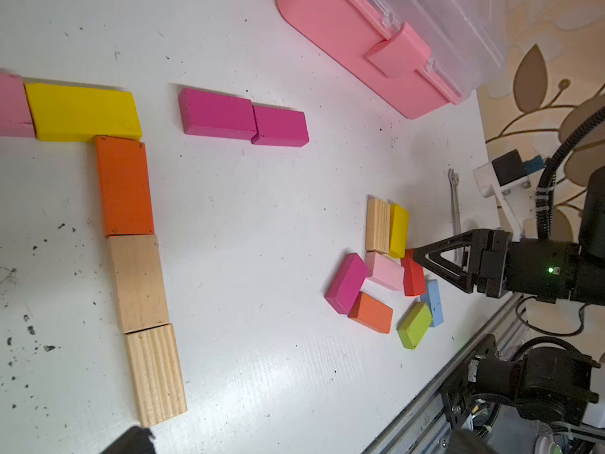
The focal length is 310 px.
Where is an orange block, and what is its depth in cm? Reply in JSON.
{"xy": [124, 184], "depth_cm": 20.2}
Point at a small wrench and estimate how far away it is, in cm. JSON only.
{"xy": [455, 207], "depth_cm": 50.9}
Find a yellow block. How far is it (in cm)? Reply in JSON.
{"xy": [84, 111], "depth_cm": 19.1}
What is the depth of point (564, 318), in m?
0.649
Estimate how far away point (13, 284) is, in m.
0.176
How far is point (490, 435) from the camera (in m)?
0.521
